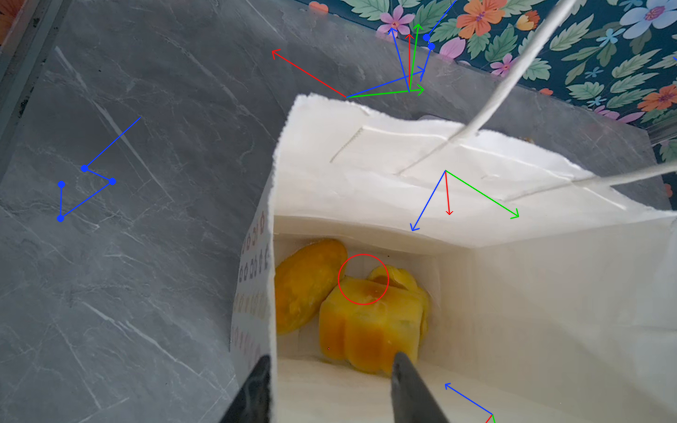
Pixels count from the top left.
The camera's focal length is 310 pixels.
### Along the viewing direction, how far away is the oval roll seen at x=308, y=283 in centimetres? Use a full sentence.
The depth of the oval roll seen at x=308, y=283 is 31.1 centimetres.

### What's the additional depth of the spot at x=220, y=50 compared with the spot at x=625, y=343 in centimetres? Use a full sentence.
The spot at x=220, y=50 sits deeper in the scene than the spot at x=625, y=343, by 21.4 centimetres.

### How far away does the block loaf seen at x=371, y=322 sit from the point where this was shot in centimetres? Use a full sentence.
The distance between the lens and the block loaf seen at x=371, y=322 is 28.5 centimetres.

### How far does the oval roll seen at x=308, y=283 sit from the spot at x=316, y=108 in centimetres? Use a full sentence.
The actual distance between the spot at x=316, y=108 and the oval roll seen at x=308, y=283 is close to 22.7 centimetres.

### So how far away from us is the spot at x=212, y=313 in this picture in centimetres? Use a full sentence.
Along the camera's viewing axis, the spot at x=212, y=313 is 32.4 centimetres out.

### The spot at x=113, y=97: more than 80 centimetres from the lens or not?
No

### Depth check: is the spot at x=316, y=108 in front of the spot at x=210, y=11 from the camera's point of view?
Yes

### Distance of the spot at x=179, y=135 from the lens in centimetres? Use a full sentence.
From where the picture was taken, the spot at x=179, y=135 is about 35.5 centimetres away.

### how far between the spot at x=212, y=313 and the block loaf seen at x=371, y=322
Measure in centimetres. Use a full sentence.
Measured point to point, the spot at x=212, y=313 and the block loaf seen at x=371, y=322 are 16.2 centimetres apart.

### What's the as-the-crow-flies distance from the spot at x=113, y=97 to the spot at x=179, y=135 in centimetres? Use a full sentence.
Taking depth into account, the spot at x=113, y=97 and the spot at x=179, y=135 are 7.7 centimetres apart.

